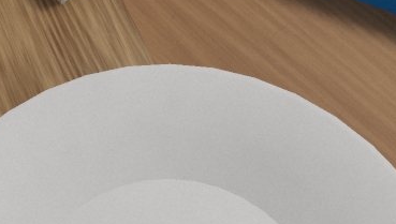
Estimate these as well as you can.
- distance from camera to the spot at pixel 328,122?
- 25.2 cm.
- The spot at pixel 236,129 — depth?
- 25.5 cm.
- What distance is the spot at pixel 237,218 from the camera at?
- 24.7 cm.
